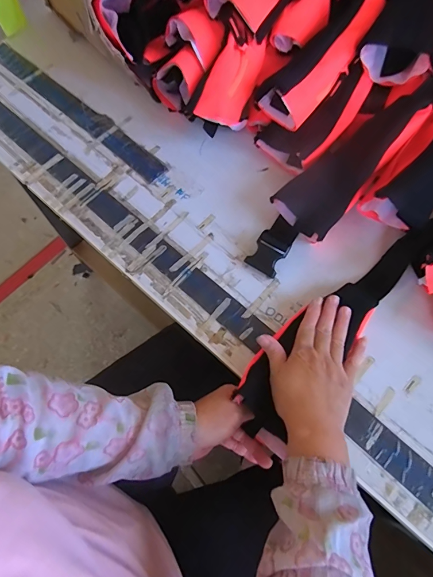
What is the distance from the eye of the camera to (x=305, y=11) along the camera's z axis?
52.9 centimetres

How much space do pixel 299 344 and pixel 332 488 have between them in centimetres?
15.7

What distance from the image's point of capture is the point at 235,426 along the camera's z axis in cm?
40.5

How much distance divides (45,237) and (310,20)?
45.69 inches

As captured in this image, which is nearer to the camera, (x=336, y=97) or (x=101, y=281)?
(x=336, y=97)

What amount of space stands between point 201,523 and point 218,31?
2.228ft

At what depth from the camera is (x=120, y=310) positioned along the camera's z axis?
49.05 inches

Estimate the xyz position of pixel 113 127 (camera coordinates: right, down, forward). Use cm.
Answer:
(-17.1, -26.9, 61.2)

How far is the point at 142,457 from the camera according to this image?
0.37m

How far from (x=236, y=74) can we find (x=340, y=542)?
539 mm

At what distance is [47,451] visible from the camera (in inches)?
13.12

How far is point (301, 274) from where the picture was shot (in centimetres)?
51.0

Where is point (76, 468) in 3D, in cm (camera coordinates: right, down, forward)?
(-13.7, 17.7, 35.7)

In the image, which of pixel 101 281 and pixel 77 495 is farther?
pixel 101 281

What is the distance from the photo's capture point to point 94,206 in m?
0.56

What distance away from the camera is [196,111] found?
51.5cm

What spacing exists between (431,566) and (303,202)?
1.06m

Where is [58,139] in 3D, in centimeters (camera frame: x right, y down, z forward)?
(-26.0, -24.5, 60.3)

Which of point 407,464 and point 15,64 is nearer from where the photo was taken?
point 407,464

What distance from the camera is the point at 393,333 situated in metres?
0.48

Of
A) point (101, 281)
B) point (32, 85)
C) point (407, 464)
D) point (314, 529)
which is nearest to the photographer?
point (314, 529)

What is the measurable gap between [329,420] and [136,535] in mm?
221

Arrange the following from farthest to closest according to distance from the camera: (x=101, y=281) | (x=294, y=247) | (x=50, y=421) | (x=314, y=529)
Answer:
(x=101, y=281) > (x=294, y=247) > (x=50, y=421) > (x=314, y=529)
